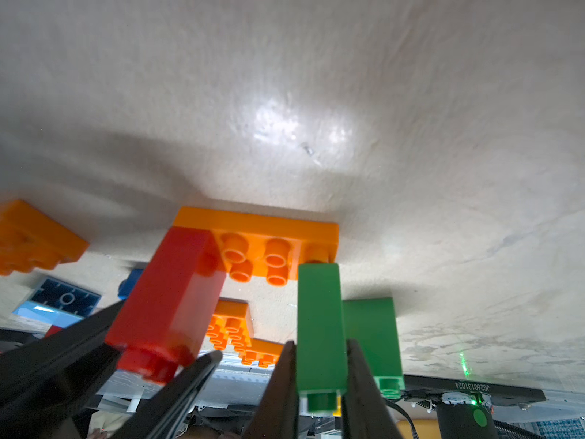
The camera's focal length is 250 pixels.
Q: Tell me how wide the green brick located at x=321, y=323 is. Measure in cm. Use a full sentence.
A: Width-wise, the green brick located at x=321, y=323 comes in at 1.5 centimeters.
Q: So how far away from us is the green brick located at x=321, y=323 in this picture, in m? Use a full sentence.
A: The distance between the lens and the green brick located at x=321, y=323 is 0.080 meters.
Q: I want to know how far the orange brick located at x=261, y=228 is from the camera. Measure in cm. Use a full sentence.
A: The z-distance from the camera to the orange brick located at x=261, y=228 is 9.7 centimeters.
